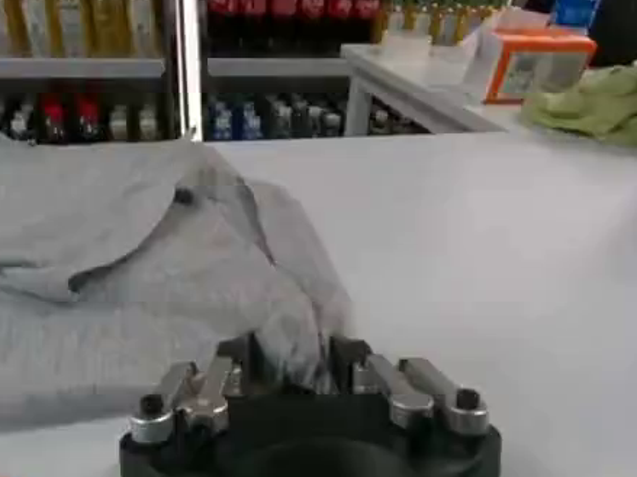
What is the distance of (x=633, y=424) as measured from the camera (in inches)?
7.57

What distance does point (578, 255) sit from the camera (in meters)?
0.30

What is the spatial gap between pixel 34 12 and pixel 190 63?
1.073 feet

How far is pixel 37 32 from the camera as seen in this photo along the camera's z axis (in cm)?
95.7

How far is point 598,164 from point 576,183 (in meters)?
0.06

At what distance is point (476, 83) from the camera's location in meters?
0.69

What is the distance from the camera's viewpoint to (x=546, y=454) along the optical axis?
0.17 meters

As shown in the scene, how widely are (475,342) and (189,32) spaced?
0.95 m

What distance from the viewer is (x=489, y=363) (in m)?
0.21

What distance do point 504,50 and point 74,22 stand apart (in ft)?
2.75

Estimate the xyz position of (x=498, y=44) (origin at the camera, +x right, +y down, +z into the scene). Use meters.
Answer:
(0.238, -0.258, 0.663)

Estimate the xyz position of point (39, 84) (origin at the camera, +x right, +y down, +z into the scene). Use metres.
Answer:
(-0.632, -0.348, 1.046)

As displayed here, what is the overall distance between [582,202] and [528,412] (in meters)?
0.23

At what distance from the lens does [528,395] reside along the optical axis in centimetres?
20.0

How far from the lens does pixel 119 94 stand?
1.11m

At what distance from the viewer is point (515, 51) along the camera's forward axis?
649mm

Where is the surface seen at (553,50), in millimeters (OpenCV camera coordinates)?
(301, -242, 645)

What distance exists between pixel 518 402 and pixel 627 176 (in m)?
0.32
